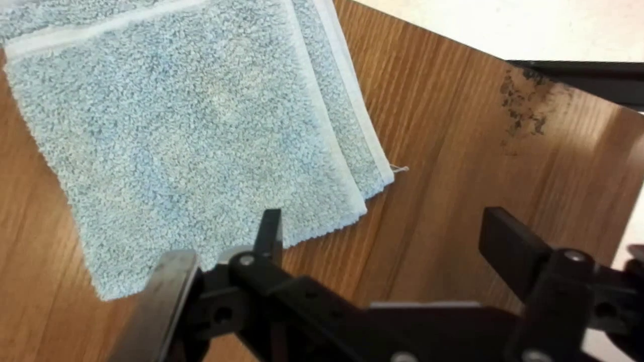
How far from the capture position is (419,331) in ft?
0.28

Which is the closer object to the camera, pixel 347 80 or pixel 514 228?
pixel 514 228

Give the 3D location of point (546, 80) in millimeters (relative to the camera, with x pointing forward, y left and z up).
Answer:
(238, -143, 66)

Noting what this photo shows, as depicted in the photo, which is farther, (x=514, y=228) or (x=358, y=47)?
(x=358, y=47)

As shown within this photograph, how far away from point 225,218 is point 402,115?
0.416 ft

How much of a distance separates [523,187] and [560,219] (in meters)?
0.04

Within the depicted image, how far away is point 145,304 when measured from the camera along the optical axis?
9.2 centimetres

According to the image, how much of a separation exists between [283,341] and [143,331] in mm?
33

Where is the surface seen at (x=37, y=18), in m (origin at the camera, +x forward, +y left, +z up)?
(0.198, 0.153, 0.088)

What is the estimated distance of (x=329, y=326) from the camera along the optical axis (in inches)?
3.08

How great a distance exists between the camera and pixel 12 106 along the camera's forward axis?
0.702ft

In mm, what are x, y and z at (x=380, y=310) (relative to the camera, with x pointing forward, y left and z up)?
(92, -14, -32)

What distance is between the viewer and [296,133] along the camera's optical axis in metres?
0.22

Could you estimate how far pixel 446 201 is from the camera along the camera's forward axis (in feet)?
0.79

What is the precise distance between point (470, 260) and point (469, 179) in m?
0.06

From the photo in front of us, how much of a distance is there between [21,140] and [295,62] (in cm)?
16.6

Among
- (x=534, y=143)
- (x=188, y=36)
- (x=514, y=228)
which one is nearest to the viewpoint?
(x=514, y=228)

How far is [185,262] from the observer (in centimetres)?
11.1

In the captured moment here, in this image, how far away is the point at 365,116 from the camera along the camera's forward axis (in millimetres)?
227

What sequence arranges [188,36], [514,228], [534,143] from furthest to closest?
[534,143], [188,36], [514,228]

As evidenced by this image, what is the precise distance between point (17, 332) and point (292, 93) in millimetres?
222

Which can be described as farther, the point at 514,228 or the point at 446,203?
the point at 446,203

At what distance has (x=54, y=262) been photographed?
0.733 ft
